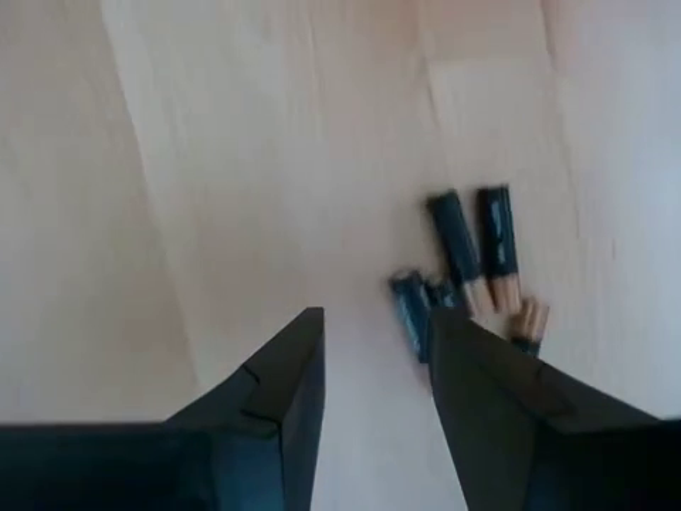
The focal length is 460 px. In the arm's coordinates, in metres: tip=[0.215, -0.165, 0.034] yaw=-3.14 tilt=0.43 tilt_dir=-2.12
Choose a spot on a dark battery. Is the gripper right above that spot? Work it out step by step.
Dark battery: at (406, 283)
Going straight down, the gripper lands at: (330, 312)
Error right in the picture ≈ 0.025 m
Error up in the picture ≈ 0.009 m
Picture right, in the arm's axes = (cos(yaw), sin(yaw)) = (cos(-3.14), sin(-3.14)) = (-1.000, -0.002)
Picture up, in the arm's axes = (-sin(yaw), cos(yaw)) = (0.002, -1.000)
Move = error right · picture right + error up · picture up = 0.025 · (-1.000, -0.002) + 0.009 · (0.002, -1.000) = (-0.025, -0.009) m
Target = tip + move = (0.215, -0.165) + (-0.025, -0.009) = (0.190, -0.174) m
Distance to move = √((-0.025)² + (-0.009)²) = 0.027 m
Lined up (within 0.02 m)? 0.027 ≥ 0.02, so no
